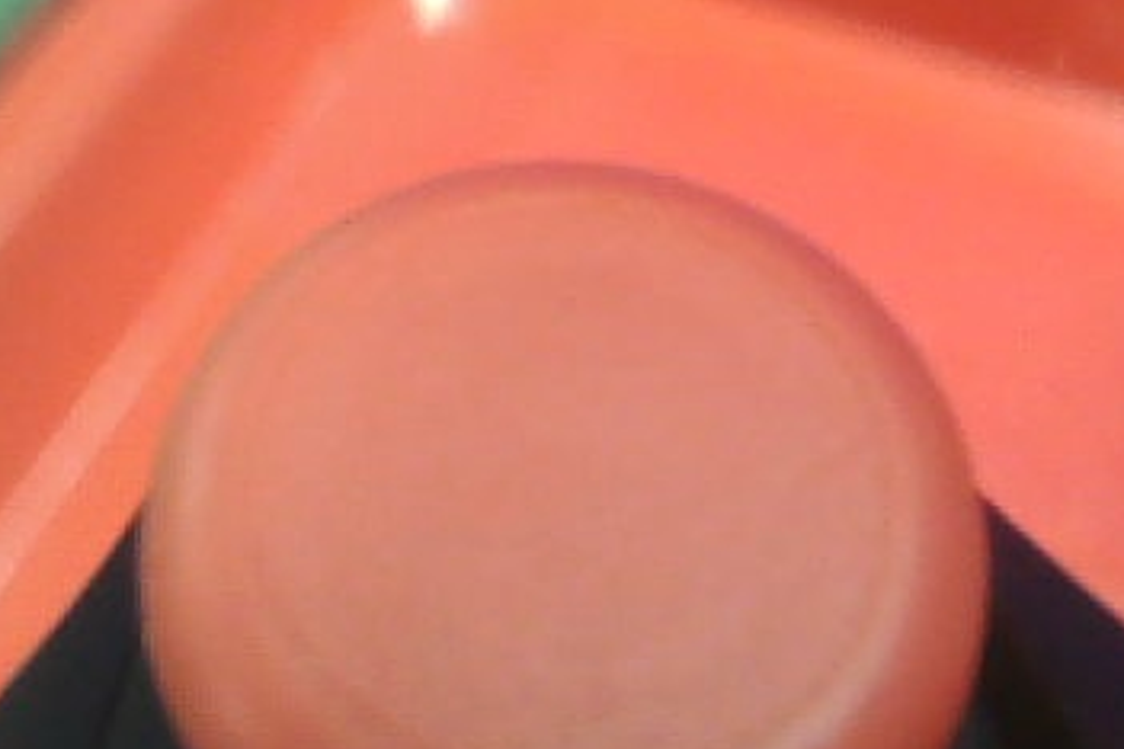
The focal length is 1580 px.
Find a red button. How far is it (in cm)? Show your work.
Pixel: (568, 536)
Edge pixels: (145, 563), (981, 563)
Size in pixels = 981 - 145 = 836 px
Real size ≈ 3.8 cm
Distance from the camera = focal length · real size / size in pixels = 1580 · 3.8 / 836 = 7.2 cm
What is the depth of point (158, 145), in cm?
20.2
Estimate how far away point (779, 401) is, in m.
0.075
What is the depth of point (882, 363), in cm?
7.8
